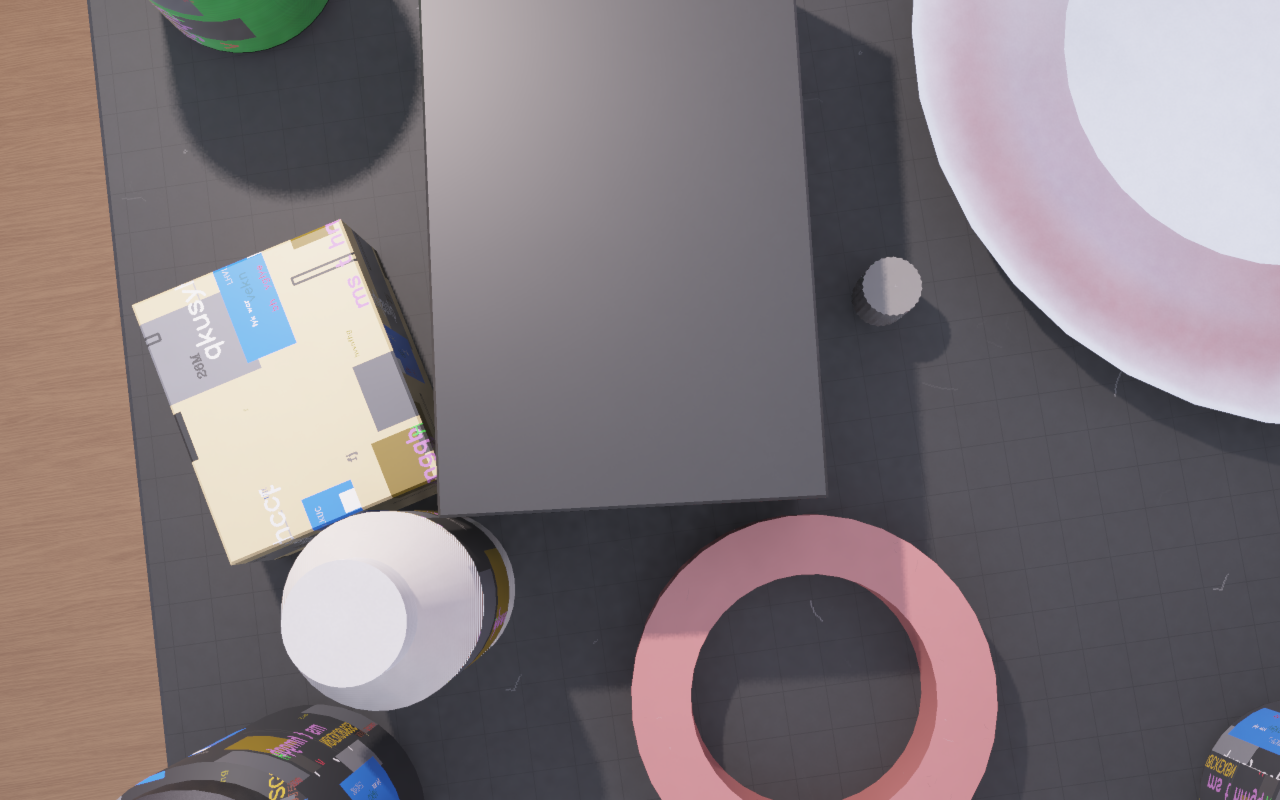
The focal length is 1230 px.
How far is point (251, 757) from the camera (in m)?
0.318
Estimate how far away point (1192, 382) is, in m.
0.387
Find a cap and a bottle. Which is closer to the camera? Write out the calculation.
Cap: at (886, 291), depth ≈ 39.0 cm
Bottle: at (394, 605), depth ≈ 29.1 cm
Comparison: 29.1 < 39.0
Closer: bottle
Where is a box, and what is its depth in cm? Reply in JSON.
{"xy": [295, 391], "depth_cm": 36.6}
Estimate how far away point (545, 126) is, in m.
0.342
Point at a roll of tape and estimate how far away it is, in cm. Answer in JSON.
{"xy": [857, 556], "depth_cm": 38.2}
